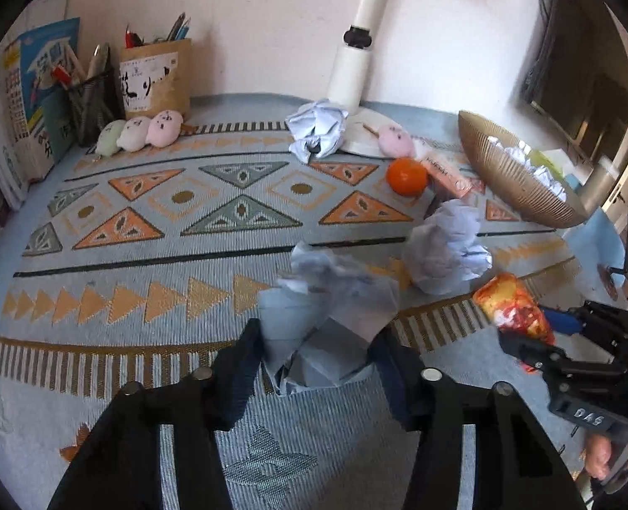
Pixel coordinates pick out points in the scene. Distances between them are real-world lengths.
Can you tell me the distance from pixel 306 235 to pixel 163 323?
11.1cm

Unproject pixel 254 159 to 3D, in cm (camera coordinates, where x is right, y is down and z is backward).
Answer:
(-5.8, -9.4, -23.6)

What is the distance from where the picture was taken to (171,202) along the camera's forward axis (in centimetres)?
18.2

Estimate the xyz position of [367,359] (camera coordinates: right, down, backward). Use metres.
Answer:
(0.023, 0.045, -0.104)

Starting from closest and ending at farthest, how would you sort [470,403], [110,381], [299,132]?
[470,403], [110,381], [299,132]

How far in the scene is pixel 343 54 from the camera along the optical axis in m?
0.25

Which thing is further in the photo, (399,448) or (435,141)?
(435,141)

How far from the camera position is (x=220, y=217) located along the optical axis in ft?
0.59

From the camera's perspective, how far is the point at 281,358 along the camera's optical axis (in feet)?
0.34

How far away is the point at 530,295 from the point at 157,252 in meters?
0.32

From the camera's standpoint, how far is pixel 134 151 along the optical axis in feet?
0.74

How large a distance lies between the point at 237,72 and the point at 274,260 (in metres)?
0.32

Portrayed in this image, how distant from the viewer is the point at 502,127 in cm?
44.9

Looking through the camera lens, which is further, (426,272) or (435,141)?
(435,141)

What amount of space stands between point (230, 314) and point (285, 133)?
23.1 centimetres

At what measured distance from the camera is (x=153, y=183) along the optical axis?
0.638ft

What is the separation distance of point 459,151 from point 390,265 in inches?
13.35

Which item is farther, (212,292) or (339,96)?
(339,96)

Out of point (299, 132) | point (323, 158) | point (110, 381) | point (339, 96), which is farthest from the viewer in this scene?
point (339, 96)

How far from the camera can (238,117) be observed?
0.978ft

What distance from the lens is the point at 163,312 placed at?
0.13 metres

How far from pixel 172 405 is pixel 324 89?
43.1 cm

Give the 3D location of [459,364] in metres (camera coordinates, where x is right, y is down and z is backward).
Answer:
(0.092, 0.069, -0.133)
